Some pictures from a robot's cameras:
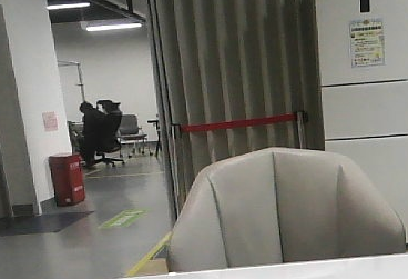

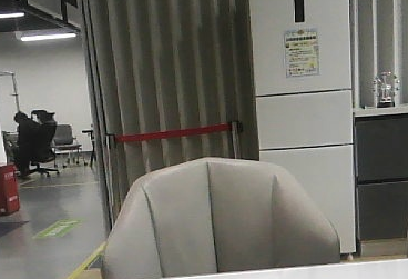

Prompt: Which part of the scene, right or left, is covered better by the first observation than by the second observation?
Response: left

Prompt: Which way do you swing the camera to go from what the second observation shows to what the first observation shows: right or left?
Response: left

